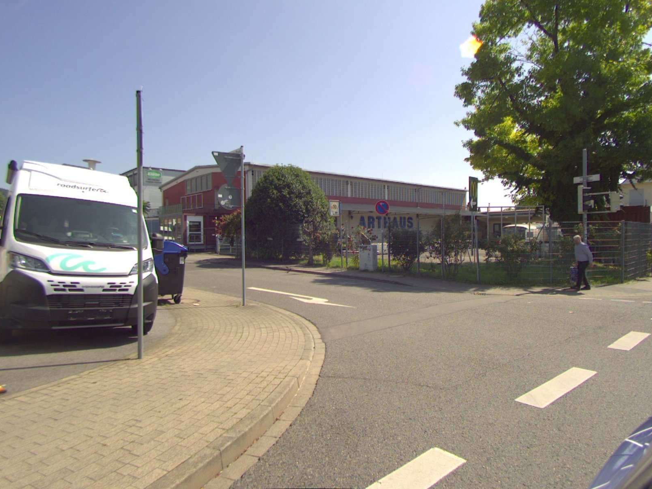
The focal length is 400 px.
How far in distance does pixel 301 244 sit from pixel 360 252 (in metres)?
5.06

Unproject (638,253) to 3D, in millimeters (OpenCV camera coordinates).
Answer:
(11213, 309, 14907)

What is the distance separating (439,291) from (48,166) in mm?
10190

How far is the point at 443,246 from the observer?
15.3 meters

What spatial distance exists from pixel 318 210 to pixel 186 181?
2915 cm

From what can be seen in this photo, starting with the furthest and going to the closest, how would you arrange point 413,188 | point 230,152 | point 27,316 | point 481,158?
point 413,188 > point 481,158 > point 230,152 > point 27,316

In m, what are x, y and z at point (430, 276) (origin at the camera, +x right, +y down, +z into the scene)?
(3.95, 1.16, 15.53)

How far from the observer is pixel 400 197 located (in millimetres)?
51536

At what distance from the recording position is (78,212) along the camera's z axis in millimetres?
7714

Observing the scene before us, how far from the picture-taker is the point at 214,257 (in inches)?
1115

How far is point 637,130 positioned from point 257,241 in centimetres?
1889

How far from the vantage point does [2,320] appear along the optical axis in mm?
4883

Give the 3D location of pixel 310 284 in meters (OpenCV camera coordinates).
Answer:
(-0.51, 1.29, 13.53)

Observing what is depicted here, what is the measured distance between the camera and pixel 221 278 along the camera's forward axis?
16.2 m

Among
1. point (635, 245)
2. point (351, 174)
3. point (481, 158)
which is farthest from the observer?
point (351, 174)

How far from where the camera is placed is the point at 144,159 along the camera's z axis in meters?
4.84

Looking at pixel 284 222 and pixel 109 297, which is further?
pixel 284 222

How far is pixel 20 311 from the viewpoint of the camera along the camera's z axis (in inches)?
192

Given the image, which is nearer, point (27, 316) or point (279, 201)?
point (27, 316)

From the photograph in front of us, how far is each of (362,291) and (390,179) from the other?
128 feet

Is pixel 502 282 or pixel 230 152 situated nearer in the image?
pixel 230 152

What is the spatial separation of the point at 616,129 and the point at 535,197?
14.6ft

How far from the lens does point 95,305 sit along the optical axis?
17.3 ft
